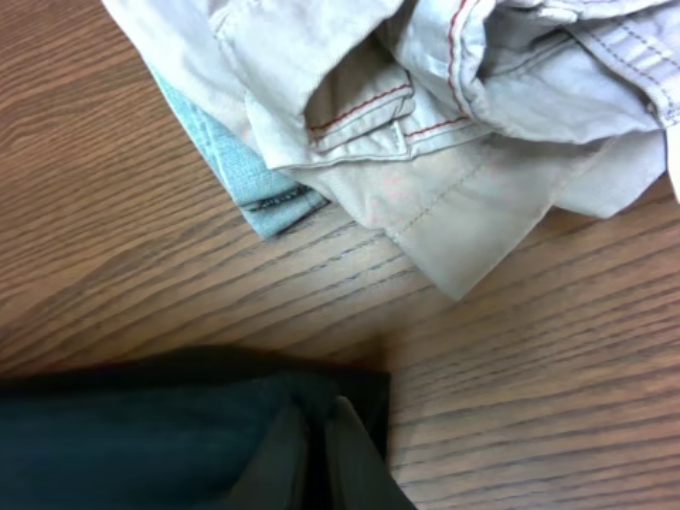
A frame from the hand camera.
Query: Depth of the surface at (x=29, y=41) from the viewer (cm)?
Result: 24.5 centimeters
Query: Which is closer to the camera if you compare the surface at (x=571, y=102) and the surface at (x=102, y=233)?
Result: The surface at (x=571, y=102)
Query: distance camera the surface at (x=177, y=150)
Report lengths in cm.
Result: 23.1 centimeters
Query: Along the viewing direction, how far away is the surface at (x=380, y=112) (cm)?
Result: 13.8 centimeters
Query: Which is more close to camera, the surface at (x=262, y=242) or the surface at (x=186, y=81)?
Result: The surface at (x=186, y=81)
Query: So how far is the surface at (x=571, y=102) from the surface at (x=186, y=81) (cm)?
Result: 11.6 centimeters
